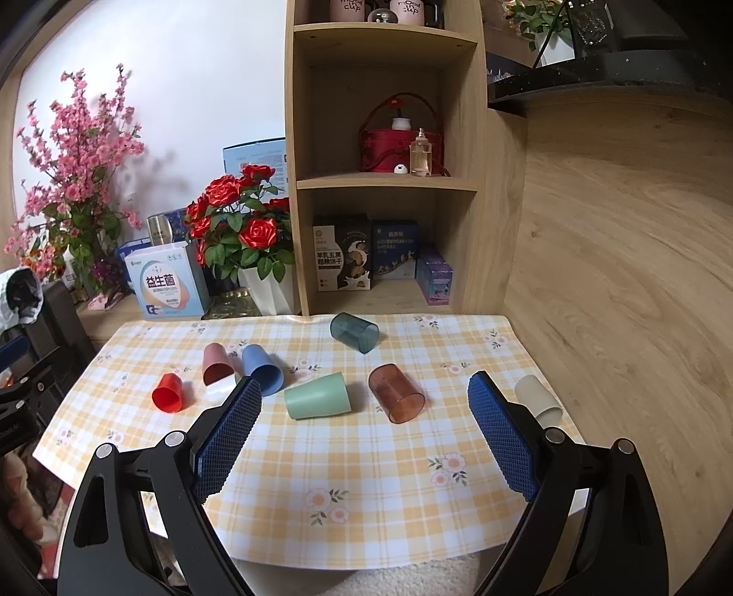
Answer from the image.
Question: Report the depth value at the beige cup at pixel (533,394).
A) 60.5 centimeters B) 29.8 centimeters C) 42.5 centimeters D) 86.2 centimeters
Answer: C)

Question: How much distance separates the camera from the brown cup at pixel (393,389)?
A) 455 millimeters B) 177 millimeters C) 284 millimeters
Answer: A)

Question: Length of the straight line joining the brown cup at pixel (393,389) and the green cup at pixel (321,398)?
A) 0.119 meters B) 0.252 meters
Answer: A)

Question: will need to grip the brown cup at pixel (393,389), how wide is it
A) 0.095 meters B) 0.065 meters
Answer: B)

